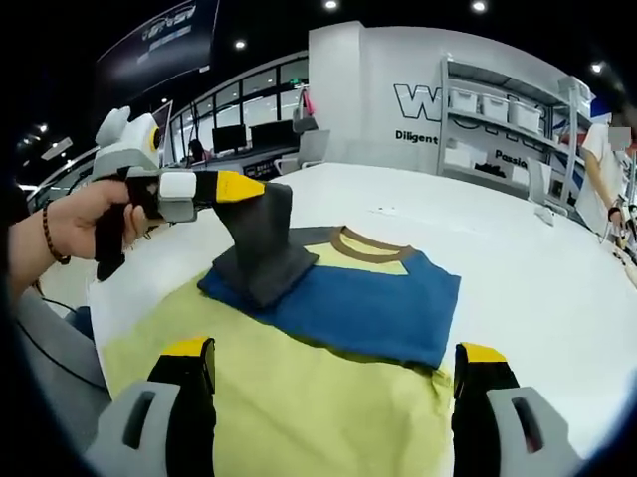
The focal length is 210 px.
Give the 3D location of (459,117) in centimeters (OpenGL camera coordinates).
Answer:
(141.1, 144.2, -165.8)

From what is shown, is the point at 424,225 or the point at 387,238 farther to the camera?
the point at 424,225

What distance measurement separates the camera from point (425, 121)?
2001 millimetres

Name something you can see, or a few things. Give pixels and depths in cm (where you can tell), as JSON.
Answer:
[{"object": "shelving", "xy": [498, 110]}, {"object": "pale yellow template", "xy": [299, 397], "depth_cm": 13.7}]

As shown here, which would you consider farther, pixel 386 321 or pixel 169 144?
pixel 169 144

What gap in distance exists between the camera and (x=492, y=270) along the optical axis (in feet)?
0.869

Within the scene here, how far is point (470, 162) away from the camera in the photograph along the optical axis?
156.7cm

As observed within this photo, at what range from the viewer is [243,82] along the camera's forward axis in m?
3.023

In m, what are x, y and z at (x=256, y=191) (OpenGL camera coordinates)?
(-0.066, 0.051, -0.173)

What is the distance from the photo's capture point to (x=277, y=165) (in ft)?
7.198

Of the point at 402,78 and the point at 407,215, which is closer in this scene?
the point at 407,215

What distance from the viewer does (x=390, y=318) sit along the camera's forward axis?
203mm

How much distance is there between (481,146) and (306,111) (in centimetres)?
218.0

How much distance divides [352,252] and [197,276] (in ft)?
0.792

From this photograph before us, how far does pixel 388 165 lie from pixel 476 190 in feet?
1.660

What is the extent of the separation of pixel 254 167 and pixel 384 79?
1.926 m

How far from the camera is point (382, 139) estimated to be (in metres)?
2.323

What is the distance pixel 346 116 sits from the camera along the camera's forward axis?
215.0 centimetres
